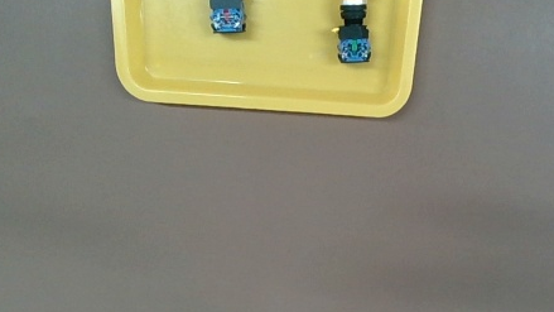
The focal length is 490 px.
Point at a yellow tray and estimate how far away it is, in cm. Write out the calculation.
Pixel: (277, 62)
Endpoints: (112, 20), (420, 20)
Size in pixels = 420 - 112 = 308 px
Real size ~ 33.5 cm
Depth = focal length * real size / size in pixels = 490 * 33.5 / 308 = 53.3 cm
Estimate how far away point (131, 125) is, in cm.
59.2
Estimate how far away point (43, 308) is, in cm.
67.8
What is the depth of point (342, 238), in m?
0.643
